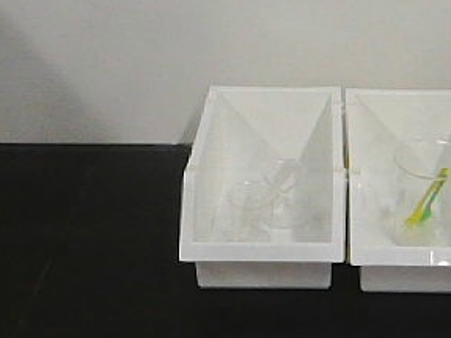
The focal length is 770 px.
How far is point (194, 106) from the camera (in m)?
0.98
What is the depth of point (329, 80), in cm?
96.3
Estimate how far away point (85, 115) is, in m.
0.99
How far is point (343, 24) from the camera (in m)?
0.93
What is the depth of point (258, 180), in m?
0.93
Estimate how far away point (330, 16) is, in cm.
93.0
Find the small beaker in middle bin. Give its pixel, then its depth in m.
(417, 162), 0.905 m
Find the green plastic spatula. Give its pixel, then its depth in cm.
(425, 209), 83.3 cm
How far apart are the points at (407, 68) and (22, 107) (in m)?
0.49
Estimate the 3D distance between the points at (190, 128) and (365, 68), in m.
0.24
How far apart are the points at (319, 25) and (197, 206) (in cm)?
29.8
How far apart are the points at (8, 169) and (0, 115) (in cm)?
7.6
